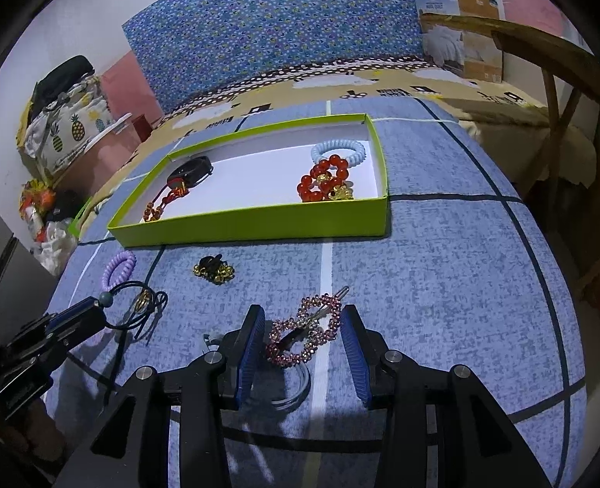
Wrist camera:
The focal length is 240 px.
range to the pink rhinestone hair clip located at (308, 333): 12.1 centimetres
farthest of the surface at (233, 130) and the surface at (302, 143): the surface at (233, 130)
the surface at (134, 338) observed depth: 14.0 centimetres
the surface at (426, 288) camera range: 12.2 centimetres
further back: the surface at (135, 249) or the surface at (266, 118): the surface at (266, 118)
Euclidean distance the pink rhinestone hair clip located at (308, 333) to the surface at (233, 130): 36.8 centimetres
